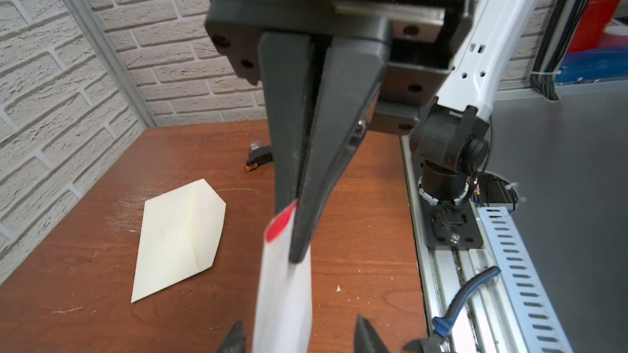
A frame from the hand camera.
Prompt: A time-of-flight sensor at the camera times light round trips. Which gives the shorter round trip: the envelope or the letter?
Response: the letter

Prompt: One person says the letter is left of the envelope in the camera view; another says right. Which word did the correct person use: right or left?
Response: right

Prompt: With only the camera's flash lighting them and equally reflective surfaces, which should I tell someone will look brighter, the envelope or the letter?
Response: the letter

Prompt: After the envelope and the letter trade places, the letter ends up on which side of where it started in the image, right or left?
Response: left

